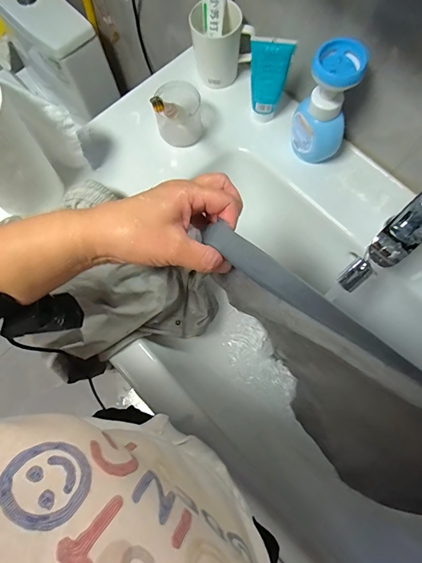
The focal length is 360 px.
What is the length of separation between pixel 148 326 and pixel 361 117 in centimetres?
45.9

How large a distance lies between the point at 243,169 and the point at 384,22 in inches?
10.77

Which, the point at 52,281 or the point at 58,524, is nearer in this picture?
the point at 58,524

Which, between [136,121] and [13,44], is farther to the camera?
[13,44]

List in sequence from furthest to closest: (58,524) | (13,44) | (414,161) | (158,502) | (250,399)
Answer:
(13,44) → (250,399) → (414,161) → (158,502) → (58,524)

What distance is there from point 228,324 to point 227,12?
506 millimetres

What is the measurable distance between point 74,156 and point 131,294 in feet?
0.810

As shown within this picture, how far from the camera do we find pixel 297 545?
52.3 centimetres

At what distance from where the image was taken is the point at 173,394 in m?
0.504

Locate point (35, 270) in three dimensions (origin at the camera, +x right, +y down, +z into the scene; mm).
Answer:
(-132, -8, 271)

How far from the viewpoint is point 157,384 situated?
51.1cm

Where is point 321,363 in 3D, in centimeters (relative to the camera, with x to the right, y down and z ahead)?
(11.2, 8.2, 36.5)

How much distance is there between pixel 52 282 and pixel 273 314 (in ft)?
0.621

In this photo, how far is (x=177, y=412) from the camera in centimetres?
49.5

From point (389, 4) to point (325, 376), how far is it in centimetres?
48.7

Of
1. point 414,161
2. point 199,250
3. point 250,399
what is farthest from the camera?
point 250,399

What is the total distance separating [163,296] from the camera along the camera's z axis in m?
0.506

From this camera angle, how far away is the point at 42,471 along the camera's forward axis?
182 mm

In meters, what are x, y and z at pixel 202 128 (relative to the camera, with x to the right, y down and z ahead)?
(-0.014, -0.258, 0.608)

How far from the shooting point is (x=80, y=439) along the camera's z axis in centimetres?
21.0

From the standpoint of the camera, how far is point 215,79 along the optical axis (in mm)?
638

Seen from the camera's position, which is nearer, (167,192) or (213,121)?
(167,192)

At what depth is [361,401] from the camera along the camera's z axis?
0.358 metres
